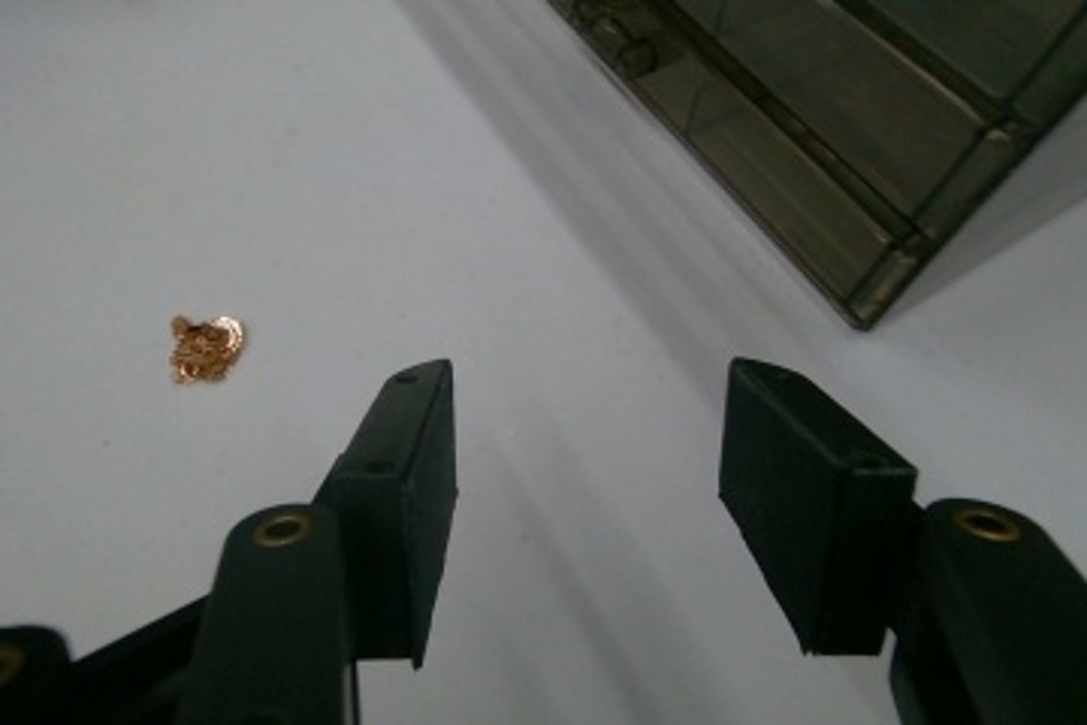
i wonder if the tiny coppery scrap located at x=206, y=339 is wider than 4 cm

No.

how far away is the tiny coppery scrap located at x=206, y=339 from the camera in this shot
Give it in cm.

18.3

